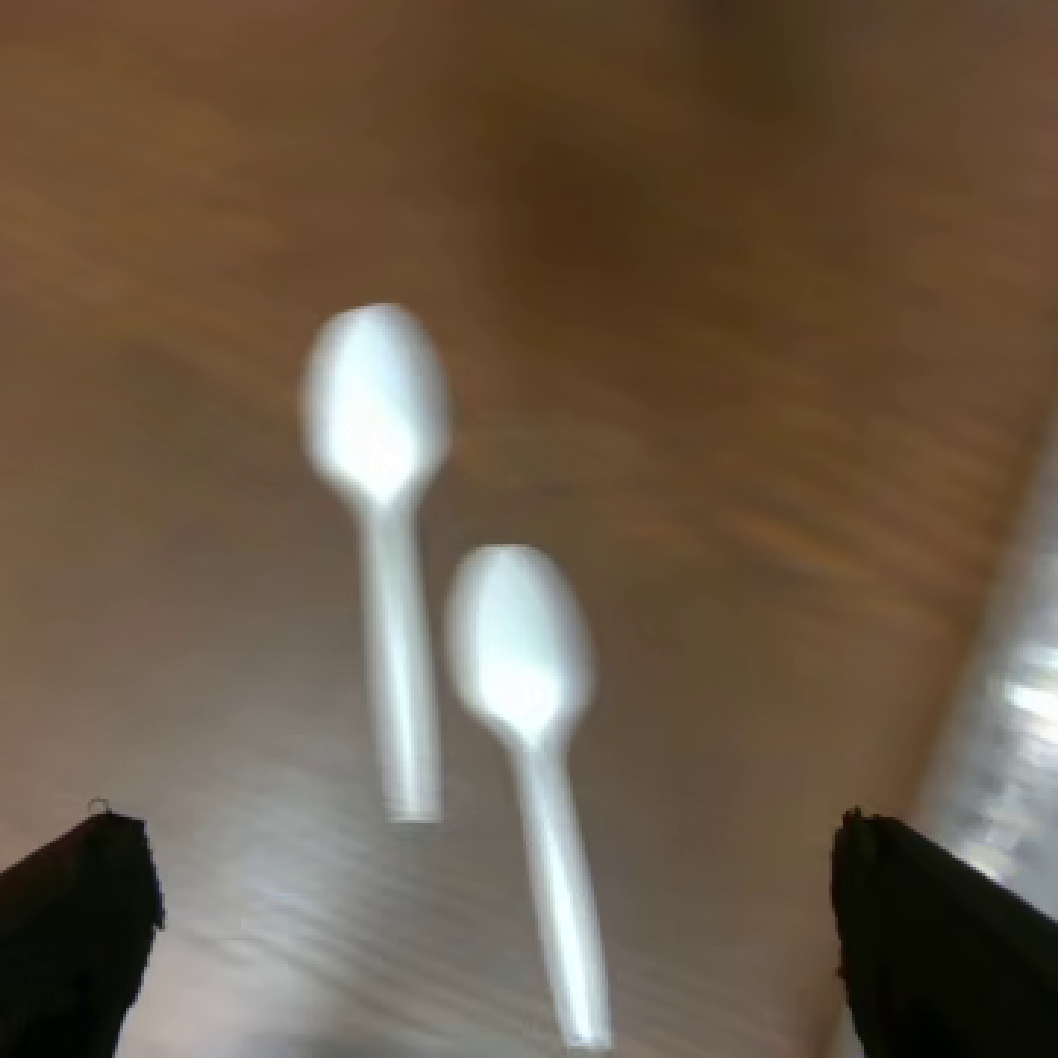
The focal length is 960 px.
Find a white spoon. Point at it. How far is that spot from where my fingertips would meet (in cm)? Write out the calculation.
Where the fingertips would meet: pixel (474, 868), depth ≈ 9.5 cm
White spoon: pixel (518, 636), depth ≈ 31.3 cm
Forward = object depth - fingertip depth = 31.3 - 9.5 = 21.8 cm
Right of the fingertips ≈ 1.2 cm
Down from the fingertips ≈ 0.1 cm
Total distance = √(forward² + right² + down²) = √(21.8² + 1.2² + 0.1²) = 21.8 cm
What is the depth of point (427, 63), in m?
0.31
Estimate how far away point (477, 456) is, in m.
0.31
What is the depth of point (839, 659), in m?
0.32
